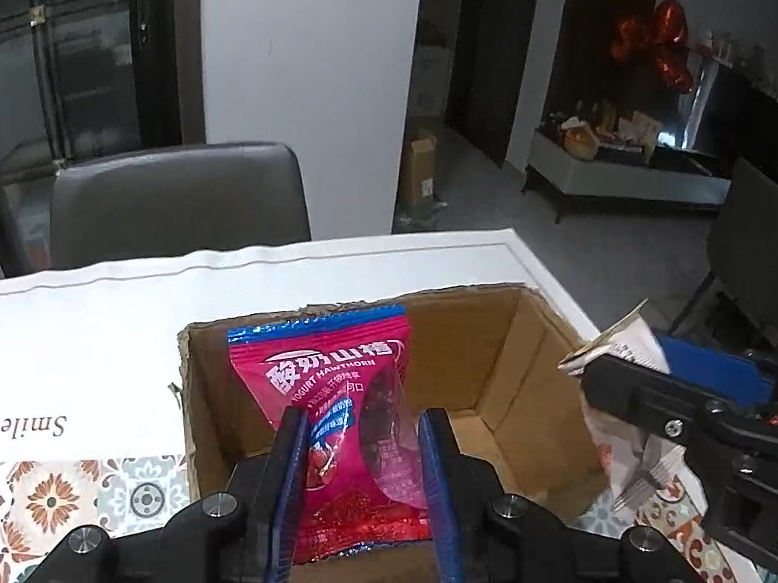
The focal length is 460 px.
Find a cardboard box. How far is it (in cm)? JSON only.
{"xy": [416, 171], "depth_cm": 145.9}
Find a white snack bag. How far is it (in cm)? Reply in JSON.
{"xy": [651, 452], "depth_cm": 13.5}
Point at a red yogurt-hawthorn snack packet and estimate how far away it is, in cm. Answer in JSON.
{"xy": [338, 365], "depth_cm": 12.3}
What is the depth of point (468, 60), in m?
2.898
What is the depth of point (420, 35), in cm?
303.8
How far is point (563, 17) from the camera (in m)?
1.863
